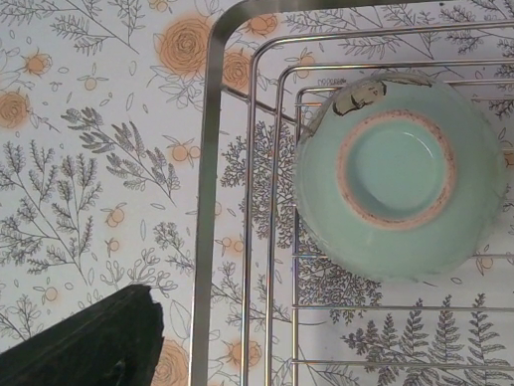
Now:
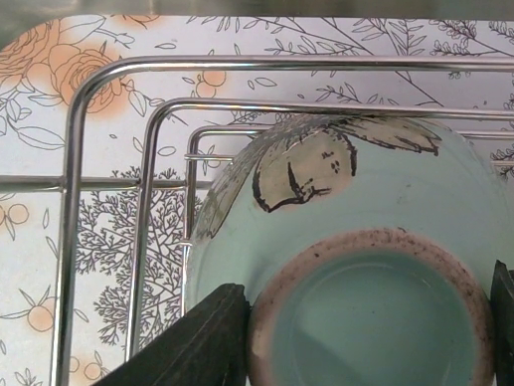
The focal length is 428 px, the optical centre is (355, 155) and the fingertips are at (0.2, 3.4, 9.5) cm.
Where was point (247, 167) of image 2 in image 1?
[329, 103]
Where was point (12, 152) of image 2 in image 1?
[191, 115]
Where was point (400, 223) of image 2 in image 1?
[405, 108]
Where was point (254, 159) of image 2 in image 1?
[332, 99]
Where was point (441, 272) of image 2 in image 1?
[426, 128]
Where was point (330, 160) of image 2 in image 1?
[372, 90]
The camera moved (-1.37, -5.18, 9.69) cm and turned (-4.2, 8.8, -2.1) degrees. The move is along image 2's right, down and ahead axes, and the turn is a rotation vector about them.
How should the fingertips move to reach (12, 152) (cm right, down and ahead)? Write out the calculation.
Match in image 1: (191, 115)
Lens distortion: small
With the camera's turn undone = (191, 115) rotated by (4.2, -8.8, 2.1) degrees = (110, 71)
Parallax in x = 110 − 12 = 98 px
Pixels from centre = 110 − 355 = -245 px
Depth = (focal length × move right − pixels from centre × move ahead) / parallax = (428 × (-1.37) − (-245) × 9.69) / 98 = (-586.36 − (-2374.05)) / 98 = 1787.69 / 98 = 18.2 cm
Right of the camera ≈ -14.8 cm
Down from the camera ≈ -0.1 cm
Offset = (right, down, depth) − fingertips = (-14.8, -0.1, 18.2) − (0.2, 3.4, 9.5) = (-15.0, -3.5, 8.7) cm
Between the fingers? no
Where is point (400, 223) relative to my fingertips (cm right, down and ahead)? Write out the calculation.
Match in image 1: (405, 108)
Lens distortion: small
With the camera's turn undone = (405, 108) rotated by (4.2, -8.8, 2.1) degrees = (341, 77)
Parallax in y = 77 − 223 = -146 px
Pixels from centre = 77 − 155 = -78 px
Depth = (focal length × move down − pixels from centre × move ahead) / parallax = (428 × (-5.18) − (-78) × 9.69) / (-146) = (-2217.04 − (-755.82)) / (-146) = -1461.22 / (-146) = 10.0 cm
Right of the camera = (x − centre x) × depth / focal length = (400 − 355) × 10.0 / 428 = 1.1 cm
Down from the camera = (y − centre y) × depth / focal length = (223 − 155) × 10.0 / 428 = 1.6 cm
Offset = (right, down, depth) − fingertips = (1.1, 1.6, 10.0) − (0.2, 3.4, 9.5) = (0.9, -1.8, 0.5) cm
Between the fingers? maybe
